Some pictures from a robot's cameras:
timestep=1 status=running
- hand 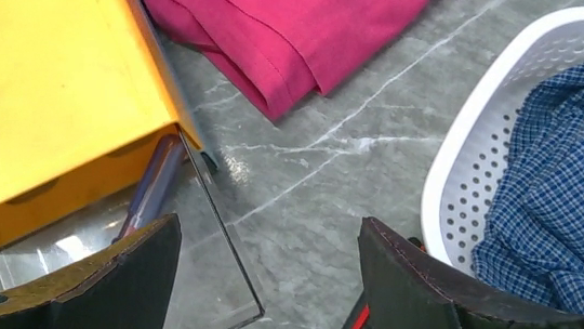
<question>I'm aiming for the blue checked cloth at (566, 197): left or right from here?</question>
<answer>Right.</answer>
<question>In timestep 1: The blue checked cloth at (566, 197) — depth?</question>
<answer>Around 0.309m.</answer>
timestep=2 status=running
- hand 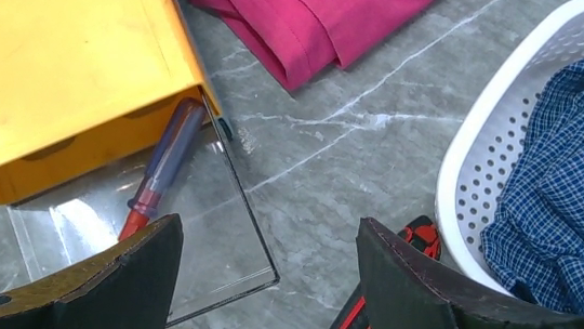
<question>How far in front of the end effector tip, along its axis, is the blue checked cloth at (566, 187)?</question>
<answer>Around 0.111m.</answer>
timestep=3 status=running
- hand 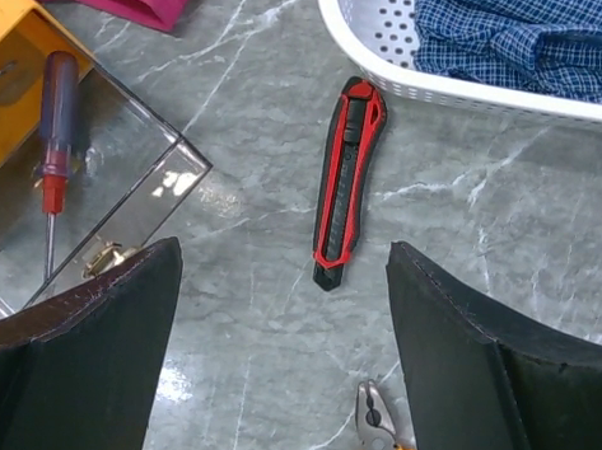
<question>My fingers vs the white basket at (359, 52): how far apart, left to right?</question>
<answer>Right: 0.041m.</answer>
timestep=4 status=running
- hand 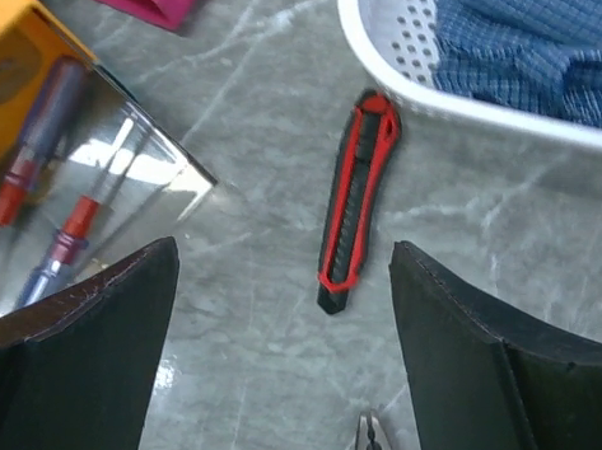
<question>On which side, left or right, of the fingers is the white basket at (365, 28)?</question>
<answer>Right.</answer>
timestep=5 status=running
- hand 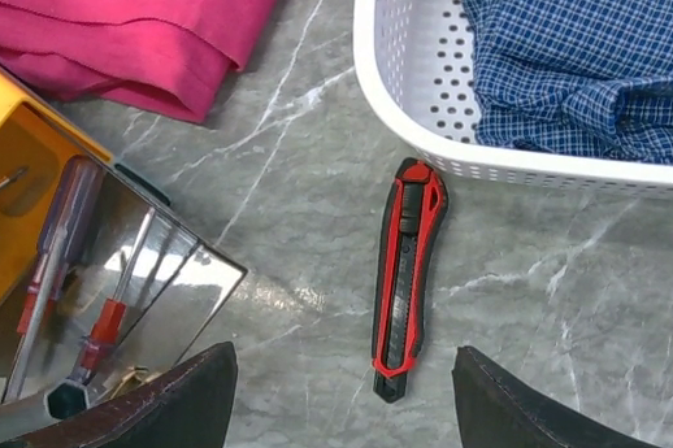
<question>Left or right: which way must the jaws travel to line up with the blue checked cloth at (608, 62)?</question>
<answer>Right.</answer>
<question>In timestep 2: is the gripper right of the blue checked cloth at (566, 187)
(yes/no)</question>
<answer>No.</answer>
